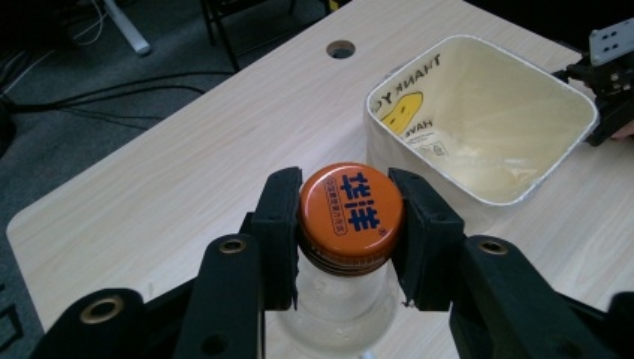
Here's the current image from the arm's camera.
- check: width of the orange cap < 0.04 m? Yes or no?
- Yes
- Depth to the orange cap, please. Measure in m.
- ~0.088 m
